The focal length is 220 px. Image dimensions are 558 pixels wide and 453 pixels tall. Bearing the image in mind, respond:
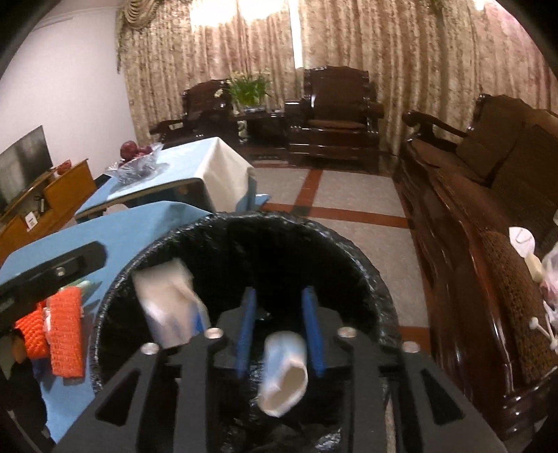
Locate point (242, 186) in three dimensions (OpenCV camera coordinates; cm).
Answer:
(-18.9, -25.7, 105.8)

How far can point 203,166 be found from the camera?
2.057 ft

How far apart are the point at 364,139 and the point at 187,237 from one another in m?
1.69

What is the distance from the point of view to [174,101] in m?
2.47

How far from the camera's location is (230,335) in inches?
3.15

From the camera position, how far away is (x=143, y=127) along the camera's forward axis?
2.87 metres

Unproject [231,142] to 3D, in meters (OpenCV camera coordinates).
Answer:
(-0.539, -1.074, 2.219)

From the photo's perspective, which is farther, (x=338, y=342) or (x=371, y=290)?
(x=371, y=290)

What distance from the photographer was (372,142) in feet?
4.95

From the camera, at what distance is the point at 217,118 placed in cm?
209.7

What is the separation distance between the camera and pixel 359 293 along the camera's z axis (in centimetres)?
20.8

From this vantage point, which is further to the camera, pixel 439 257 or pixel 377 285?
pixel 439 257

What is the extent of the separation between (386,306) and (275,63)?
2.69 metres

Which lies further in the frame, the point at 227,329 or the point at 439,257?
the point at 439,257

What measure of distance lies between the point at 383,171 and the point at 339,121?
0.63 m

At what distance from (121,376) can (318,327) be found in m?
0.08

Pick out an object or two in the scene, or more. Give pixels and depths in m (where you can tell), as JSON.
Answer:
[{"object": "carton", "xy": [169, 310]}, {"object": "bin", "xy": [349, 244], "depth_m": 0.246}]

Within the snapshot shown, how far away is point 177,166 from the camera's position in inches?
26.52
